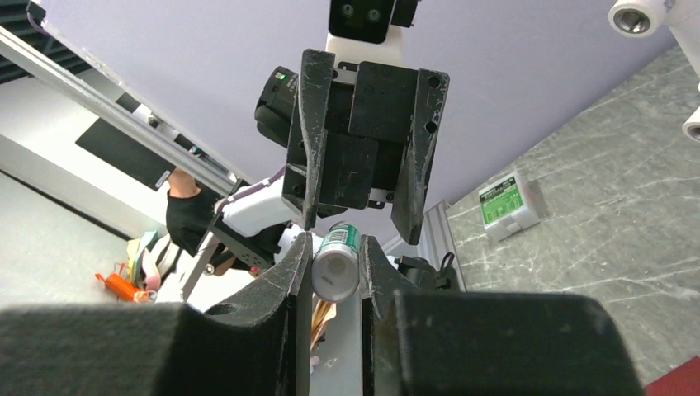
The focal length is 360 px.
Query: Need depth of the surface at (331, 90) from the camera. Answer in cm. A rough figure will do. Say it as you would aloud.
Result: twenty-four centimetres
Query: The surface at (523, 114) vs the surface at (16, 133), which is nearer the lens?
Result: the surface at (523, 114)
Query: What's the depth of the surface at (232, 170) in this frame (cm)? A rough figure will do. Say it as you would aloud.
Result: eighty-seven centimetres
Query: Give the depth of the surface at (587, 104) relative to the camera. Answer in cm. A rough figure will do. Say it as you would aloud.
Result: seventy centimetres
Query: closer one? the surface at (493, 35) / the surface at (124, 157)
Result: the surface at (493, 35)
